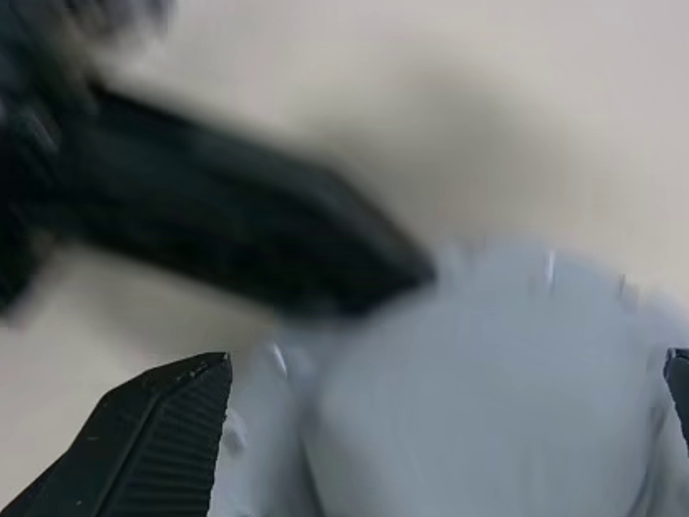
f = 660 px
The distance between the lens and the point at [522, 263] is 11.8 cm.
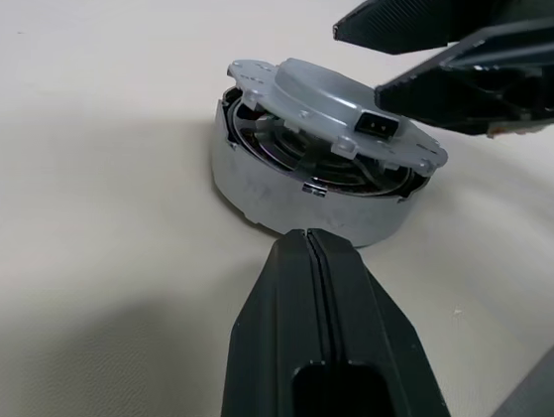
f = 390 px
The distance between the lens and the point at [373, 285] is 7.1 cm.
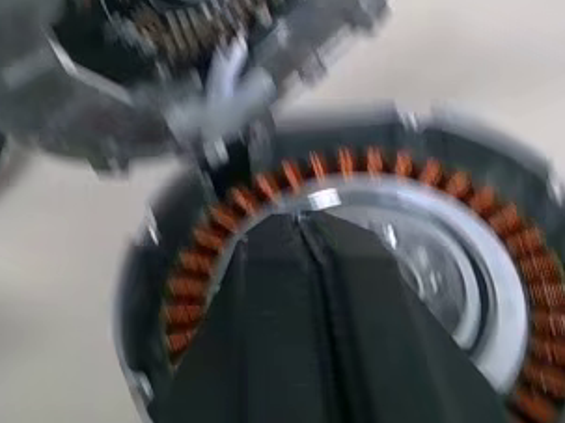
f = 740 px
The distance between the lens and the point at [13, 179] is 20.1 cm.
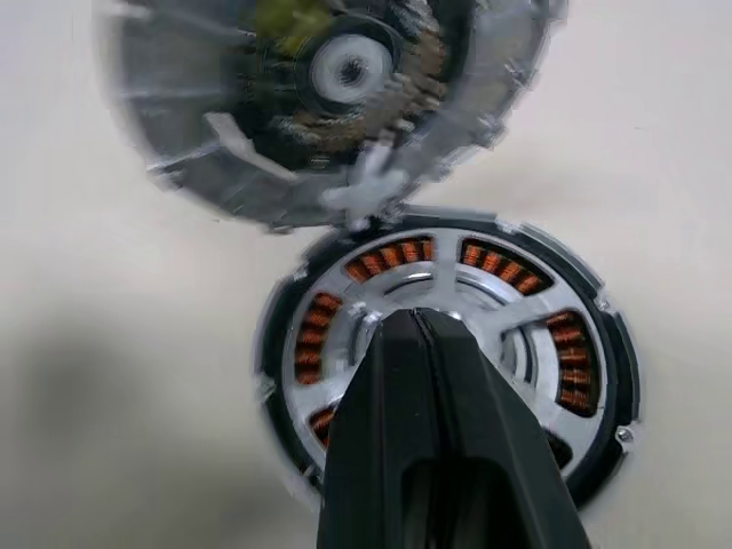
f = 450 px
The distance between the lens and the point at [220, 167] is 9.7 cm.
